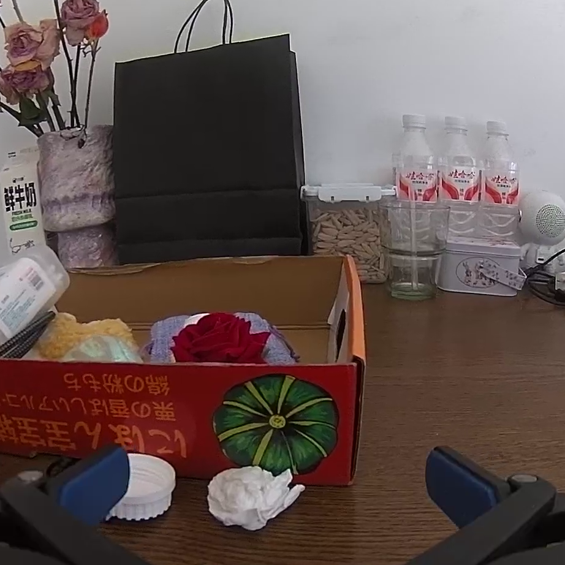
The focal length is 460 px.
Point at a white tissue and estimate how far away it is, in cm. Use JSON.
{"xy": [249, 497], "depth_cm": 19.6}
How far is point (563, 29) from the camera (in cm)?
47.7
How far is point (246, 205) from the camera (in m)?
0.553
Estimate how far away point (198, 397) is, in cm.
20.8
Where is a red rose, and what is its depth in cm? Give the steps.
Position in the image: (222, 336)
Opposite edges: (175, 337), (267, 338)
Size in the image = √((267 - 175)² + (338 - 337)²) = 92 px
Physical size ≈ 5.3 cm
Depth = focal length · physical size / size in the image = 460 · 5.3 / 92 = 26.5 cm
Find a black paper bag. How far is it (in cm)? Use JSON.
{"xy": [208, 126], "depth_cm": 52.5}
